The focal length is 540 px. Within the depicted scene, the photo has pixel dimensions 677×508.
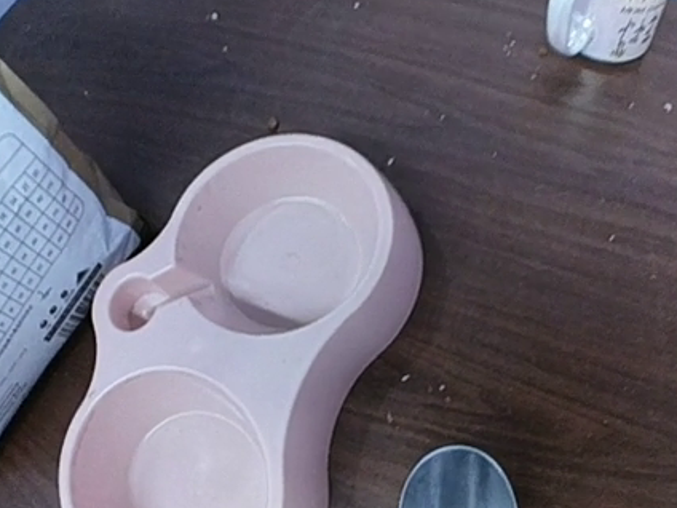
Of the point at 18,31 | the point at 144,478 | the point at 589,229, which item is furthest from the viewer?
the point at 18,31

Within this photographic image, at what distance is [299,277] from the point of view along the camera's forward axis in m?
0.34

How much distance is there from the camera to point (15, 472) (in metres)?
0.32

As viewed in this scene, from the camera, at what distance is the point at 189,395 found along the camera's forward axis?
0.982ft

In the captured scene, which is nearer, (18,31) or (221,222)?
(221,222)

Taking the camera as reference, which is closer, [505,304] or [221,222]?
[505,304]

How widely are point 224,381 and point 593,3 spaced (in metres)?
0.35

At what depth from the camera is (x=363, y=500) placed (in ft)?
0.93

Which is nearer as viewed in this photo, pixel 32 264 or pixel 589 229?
pixel 32 264

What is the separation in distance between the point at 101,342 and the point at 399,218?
18.9cm

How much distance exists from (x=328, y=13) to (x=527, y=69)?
0.18 metres

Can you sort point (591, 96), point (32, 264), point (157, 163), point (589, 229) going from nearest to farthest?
point (32, 264)
point (589, 229)
point (591, 96)
point (157, 163)

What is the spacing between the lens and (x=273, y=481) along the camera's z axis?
0.811ft

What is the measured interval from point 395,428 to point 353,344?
57 mm

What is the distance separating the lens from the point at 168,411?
0.31 metres

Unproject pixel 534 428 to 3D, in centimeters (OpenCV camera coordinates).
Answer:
(10.9, 9.9, 28.2)

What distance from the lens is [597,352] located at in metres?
0.29

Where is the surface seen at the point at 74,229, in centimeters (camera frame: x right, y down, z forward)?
(-15.7, -1.6, 29.6)

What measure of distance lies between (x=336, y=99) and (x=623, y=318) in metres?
0.26

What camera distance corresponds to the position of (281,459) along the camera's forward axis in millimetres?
251

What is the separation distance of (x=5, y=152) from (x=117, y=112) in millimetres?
223

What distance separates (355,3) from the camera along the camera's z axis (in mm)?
456

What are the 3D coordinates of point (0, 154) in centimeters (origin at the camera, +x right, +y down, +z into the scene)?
(-17.3, -5.1, 23.8)
